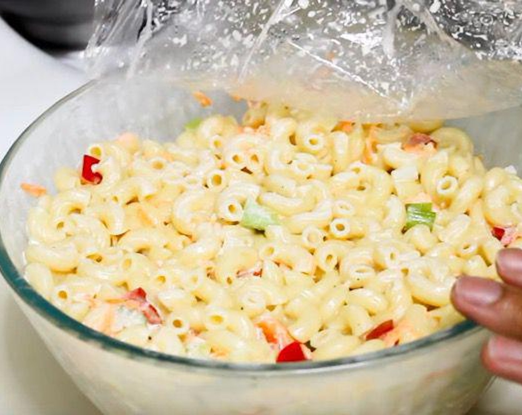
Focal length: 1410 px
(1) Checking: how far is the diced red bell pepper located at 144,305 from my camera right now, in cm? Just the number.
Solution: 52.3
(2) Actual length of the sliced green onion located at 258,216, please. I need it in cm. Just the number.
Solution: 1.5
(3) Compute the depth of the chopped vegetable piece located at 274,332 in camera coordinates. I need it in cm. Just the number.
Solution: 51.9
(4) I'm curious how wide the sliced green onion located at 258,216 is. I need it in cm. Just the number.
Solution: 1.0
